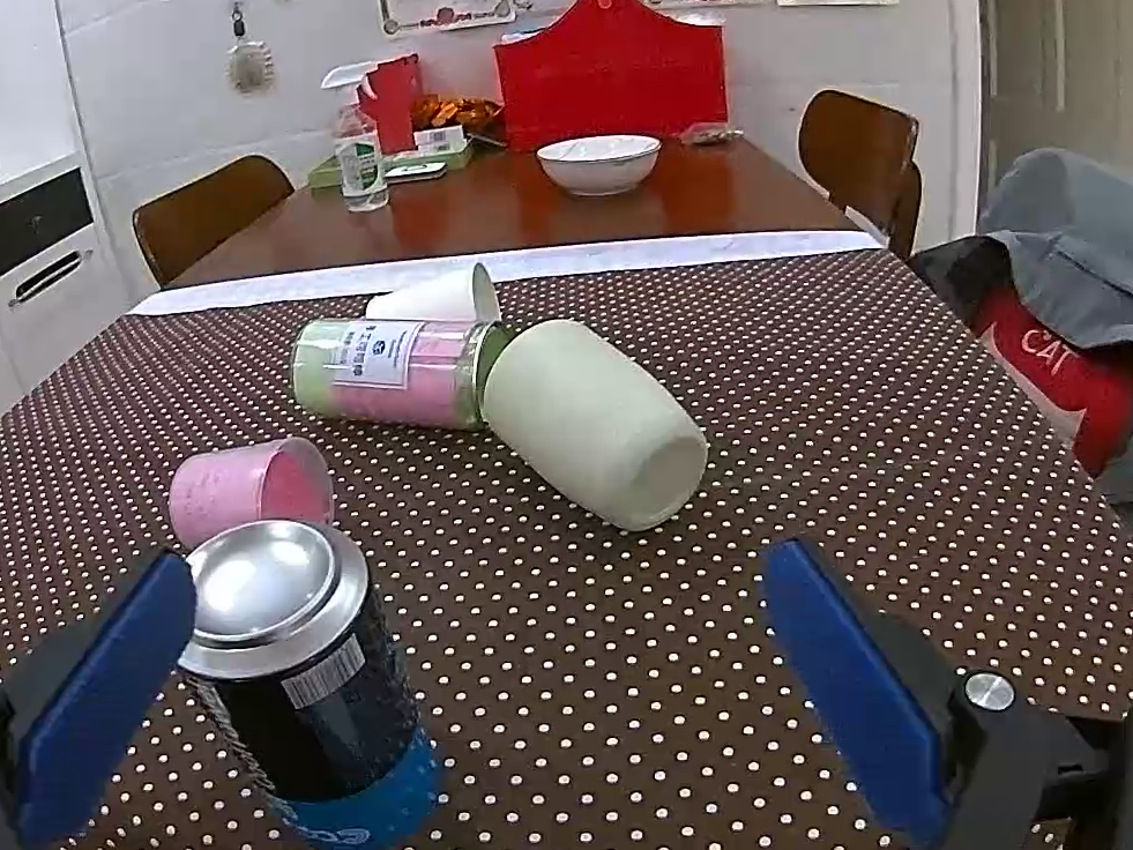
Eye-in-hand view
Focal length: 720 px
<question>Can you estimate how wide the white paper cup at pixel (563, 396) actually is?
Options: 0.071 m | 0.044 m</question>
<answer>0.071 m</answer>
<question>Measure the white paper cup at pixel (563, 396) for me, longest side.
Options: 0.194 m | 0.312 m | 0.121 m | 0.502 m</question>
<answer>0.121 m</answer>
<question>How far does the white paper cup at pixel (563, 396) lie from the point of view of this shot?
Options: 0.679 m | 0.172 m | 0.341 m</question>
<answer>0.341 m</answer>
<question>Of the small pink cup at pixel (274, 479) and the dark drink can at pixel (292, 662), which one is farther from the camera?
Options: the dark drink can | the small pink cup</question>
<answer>the small pink cup</answer>
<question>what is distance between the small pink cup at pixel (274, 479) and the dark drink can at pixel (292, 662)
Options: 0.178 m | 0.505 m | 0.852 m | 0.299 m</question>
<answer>0.178 m</answer>
